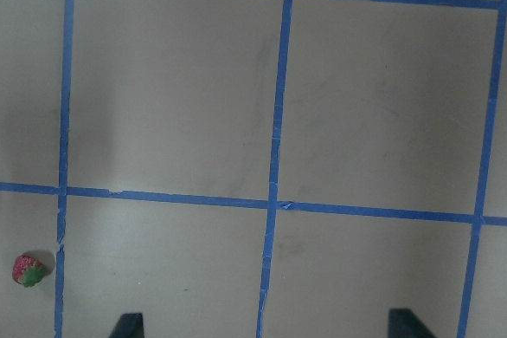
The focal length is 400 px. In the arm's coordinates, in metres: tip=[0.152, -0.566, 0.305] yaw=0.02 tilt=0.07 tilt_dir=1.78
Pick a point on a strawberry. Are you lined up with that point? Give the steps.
Strawberry: pixel (28, 271)
Spot straight below the gripper: (250, 216)
Gap right in the image ≈ -0.252 m
Gap up in the image ≈ -0.054 m
Image right, in the arm's axes = (cos(yaw), sin(yaw)) = (cos(0.02), sin(0.02)) = (1.000, 0.020)
Image up, in the arm's axes = (-sin(yaw), cos(yaw)) = (-0.020, 1.000)
Move = gap right × image right + gap up × image up = -0.252 × (1.000, 0.020) + (-0.054) × (-0.020, 1.000) = (-0.251, -0.059) m
Target = tip + move = (0.152, -0.566) + (-0.251, -0.059) = (-0.099, -0.625) m
Length of the move = √((-0.251)² + (-0.059)²) = 0.258 m
Lined up (within 0.02 m)? 0.258 ≥ 0.02, so no
